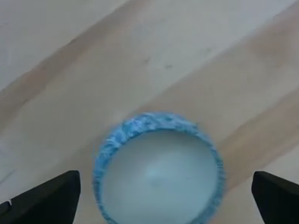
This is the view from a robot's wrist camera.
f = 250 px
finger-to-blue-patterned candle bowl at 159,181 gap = 0.4 cm
